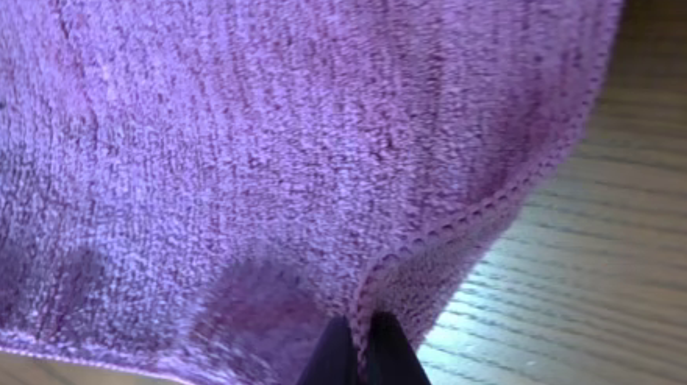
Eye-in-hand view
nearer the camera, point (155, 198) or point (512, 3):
Point (512, 3).
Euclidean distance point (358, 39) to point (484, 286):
82 mm.
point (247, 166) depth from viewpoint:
161 mm.
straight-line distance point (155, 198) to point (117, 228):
22 mm.
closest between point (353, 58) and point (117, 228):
Point (353, 58).
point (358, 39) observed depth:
134 mm.
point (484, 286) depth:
154 mm.
